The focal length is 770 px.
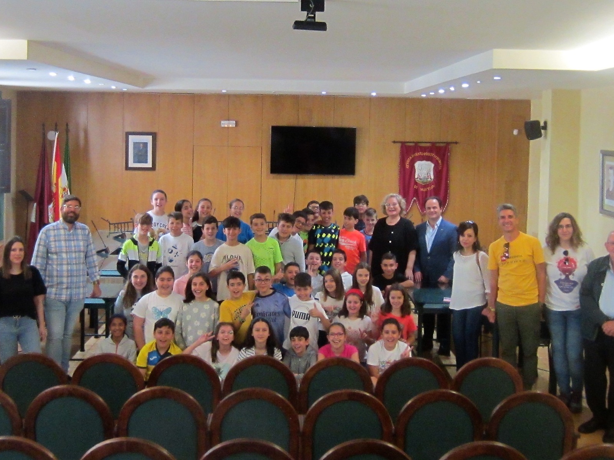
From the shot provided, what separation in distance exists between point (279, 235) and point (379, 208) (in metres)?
5.24

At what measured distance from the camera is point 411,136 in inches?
474

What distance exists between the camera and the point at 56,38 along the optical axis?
20.4 ft

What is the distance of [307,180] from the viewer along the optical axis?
1195cm

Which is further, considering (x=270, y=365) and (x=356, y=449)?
(x=270, y=365)

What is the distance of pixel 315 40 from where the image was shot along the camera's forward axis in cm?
626

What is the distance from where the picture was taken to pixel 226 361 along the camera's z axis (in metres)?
5.06

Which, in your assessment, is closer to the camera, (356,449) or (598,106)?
(356,449)

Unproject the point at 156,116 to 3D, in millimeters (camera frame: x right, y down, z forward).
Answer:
(-2298, -1734, 11690)

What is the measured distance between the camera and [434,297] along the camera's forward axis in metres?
6.63

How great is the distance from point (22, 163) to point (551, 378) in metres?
8.36

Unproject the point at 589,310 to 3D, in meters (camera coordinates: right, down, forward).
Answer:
(1.97, 0.57, 5.45)

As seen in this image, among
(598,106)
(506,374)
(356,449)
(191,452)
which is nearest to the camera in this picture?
(356,449)

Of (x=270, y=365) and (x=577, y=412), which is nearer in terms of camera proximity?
(x=270, y=365)

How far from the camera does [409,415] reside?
3.60m

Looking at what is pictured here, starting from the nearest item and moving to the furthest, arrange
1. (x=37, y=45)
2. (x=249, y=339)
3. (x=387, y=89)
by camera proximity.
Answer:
(x=249, y=339), (x=37, y=45), (x=387, y=89)

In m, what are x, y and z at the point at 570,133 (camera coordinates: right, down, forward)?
(3.01, -1.11, 8.91)

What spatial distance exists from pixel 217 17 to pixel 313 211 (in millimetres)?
3363

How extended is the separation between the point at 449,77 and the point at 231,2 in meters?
4.01

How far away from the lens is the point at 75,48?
22.5 feet

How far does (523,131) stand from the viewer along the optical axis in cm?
1192

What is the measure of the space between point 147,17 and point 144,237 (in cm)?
232

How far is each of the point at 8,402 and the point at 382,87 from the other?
8102 millimetres
